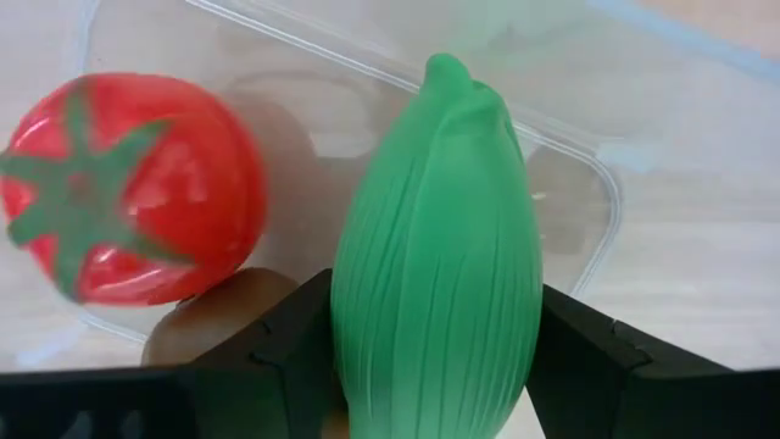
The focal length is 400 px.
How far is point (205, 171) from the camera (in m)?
0.083
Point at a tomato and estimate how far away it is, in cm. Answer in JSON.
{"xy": [134, 178], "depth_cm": 7.6}
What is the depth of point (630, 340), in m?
0.067
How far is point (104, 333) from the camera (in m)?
0.144
